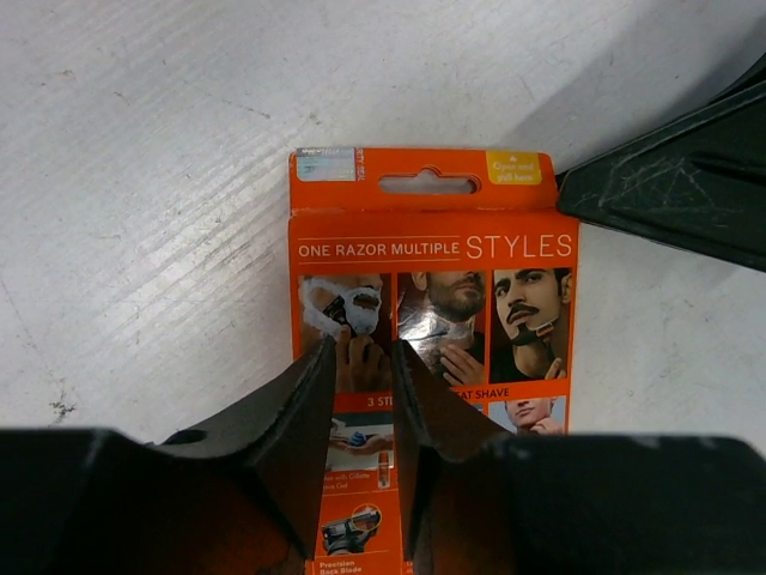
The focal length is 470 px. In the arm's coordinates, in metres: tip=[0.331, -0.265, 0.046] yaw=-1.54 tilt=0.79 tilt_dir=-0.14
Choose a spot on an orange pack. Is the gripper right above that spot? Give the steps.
Orange pack: pixel (443, 250)
Spot straight below the gripper: (362, 342)
Gap right in the image ≈ 0.027 m
Gap up in the image ≈ 0.030 m
Image right, in the arm's axes = (cos(yaw), sin(yaw)) = (cos(-1.54), sin(-1.54)) = (0.031, -1.000)
Image up, in the arm's axes = (-sin(yaw), cos(yaw)) = (1.000, 0.031)
Move = gap right · image right + gap up · image up = 0.027 · (0.031, -1.000) + 0.030 · (1.000, 0.031) = (0.031, -0.026) m
Target = tip + move = (0.331, -0.265) + (0.031, -0.026) = (0.362, -0.291) m
Length of the move = √(0.031² + (-0.026)²) = 0.040 m
Lined up (within 0.02 m)? 0.040 ≥ 0.02, so no
